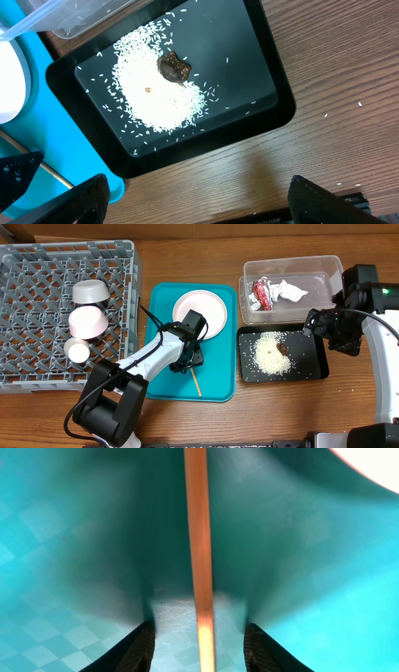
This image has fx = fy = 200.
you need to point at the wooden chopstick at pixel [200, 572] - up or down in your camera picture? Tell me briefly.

Looks like up.

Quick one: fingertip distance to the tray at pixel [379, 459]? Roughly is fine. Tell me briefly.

Approximately 10 cm.

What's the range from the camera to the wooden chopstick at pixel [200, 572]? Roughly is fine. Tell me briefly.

Roughly 8 cm from the viewpoint.

